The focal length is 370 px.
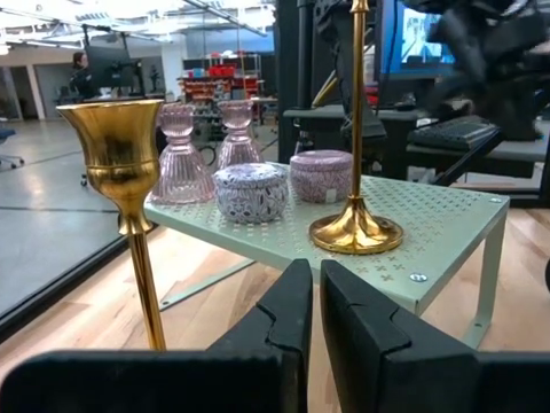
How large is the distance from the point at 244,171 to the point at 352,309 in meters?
0.26

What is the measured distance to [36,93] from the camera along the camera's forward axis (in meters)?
4.54

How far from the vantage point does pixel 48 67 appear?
4.46m

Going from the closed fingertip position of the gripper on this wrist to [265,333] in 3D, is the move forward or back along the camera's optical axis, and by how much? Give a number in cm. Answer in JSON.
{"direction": "back", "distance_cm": 4.5}

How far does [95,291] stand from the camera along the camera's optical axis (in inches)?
19.35

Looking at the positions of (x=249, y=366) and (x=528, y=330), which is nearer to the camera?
(x=249, y=366)

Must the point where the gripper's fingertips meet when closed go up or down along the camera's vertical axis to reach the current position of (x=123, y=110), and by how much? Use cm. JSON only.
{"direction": "up", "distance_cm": 5.2}

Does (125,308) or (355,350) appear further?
(125,308)

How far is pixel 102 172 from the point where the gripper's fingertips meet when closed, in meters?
0.08

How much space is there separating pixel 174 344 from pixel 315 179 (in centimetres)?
21.8

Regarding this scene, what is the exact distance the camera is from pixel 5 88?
449.6cm

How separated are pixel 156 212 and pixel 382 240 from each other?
216 mm

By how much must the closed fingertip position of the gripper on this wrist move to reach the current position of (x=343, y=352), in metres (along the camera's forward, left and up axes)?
(-0.029, -0.003, -0.012)

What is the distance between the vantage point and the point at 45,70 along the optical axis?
447.5 centimetres

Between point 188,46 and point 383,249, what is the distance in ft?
14.37

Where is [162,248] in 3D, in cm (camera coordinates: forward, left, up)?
(58.5, 17.7, -6.6)

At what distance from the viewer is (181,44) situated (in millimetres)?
4099

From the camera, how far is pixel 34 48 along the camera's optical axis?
439.1 cm

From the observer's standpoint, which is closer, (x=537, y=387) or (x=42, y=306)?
(x=537, y=387)

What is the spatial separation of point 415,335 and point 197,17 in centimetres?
462.8

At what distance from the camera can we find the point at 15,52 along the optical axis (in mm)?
4396

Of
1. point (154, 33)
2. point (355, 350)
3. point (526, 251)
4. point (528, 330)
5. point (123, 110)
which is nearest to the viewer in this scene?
point (355, 350)

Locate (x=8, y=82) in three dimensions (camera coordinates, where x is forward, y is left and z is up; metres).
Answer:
(4.478, 3.194, 1.491)

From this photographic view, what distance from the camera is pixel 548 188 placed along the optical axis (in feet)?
2.17

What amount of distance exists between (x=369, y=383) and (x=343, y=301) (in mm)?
18

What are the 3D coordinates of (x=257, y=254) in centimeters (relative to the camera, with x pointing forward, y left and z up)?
(26.4, 1.2, -3.4)

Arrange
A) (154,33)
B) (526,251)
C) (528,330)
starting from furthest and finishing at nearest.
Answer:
(154,33)
(526,251)
(528,330)
